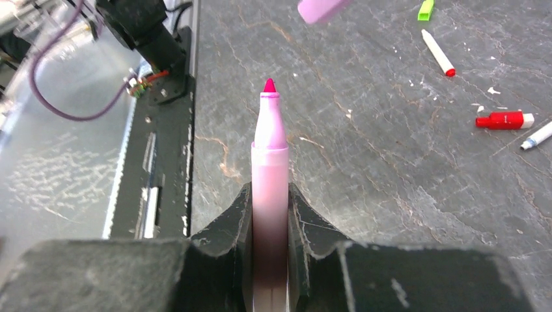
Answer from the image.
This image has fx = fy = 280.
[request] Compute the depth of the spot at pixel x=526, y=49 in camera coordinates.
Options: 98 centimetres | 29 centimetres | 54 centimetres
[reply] 29 centimetres
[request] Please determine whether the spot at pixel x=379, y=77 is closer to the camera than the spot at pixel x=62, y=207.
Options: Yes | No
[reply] Yes
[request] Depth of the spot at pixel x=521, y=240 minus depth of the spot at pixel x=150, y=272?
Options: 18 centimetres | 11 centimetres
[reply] 18 centimetres
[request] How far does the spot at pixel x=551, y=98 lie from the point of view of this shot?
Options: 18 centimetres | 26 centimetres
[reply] 26 centimetres
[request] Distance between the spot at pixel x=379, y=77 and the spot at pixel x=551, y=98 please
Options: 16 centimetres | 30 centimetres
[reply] 16 centimetres
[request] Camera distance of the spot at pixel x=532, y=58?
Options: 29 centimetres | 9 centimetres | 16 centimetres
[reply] 29 centimetres
